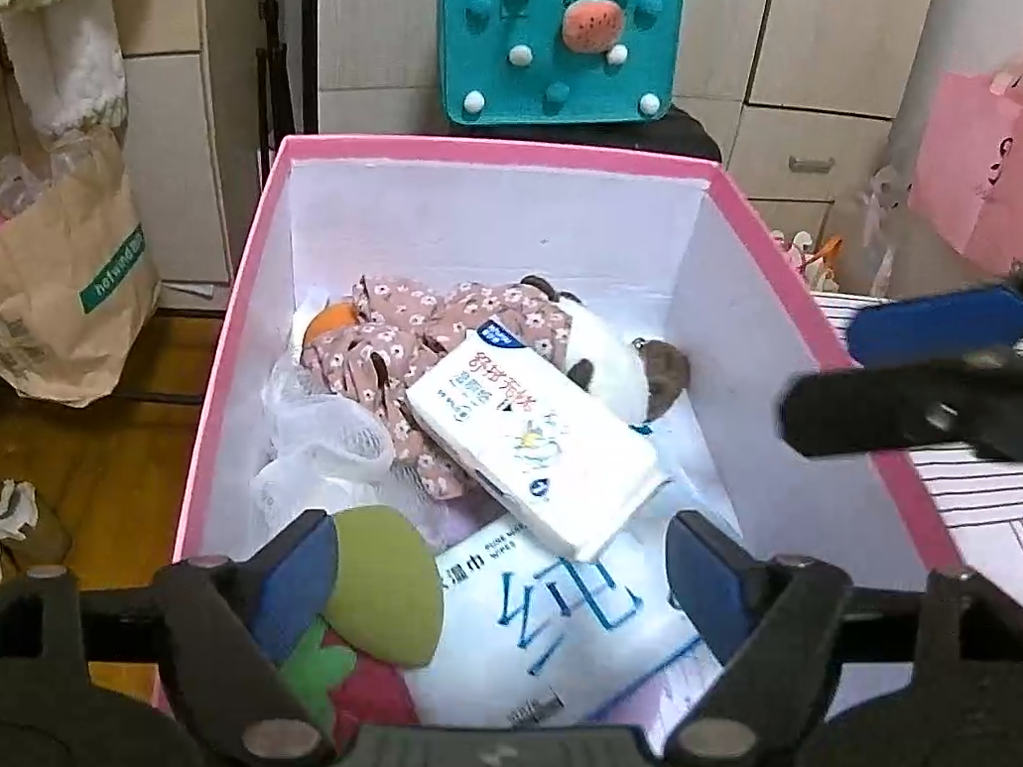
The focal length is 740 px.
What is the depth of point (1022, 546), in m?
0.307
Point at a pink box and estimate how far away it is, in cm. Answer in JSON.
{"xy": [506, 152], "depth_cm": 32.4}
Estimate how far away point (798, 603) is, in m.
0.089
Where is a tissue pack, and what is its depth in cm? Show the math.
Position in the image: (536, 459)
Opposite edges: (446, 355), (628, 522)
Apparent size = sqrt((628 - 446)^2 + (522 - 355)^2) = 247 px
Physical size: about 8.1 cm
Distance = focal length * physical size / apparent size = 740 * 8.1 / 247 = 24.3 cm
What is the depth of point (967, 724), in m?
0.053
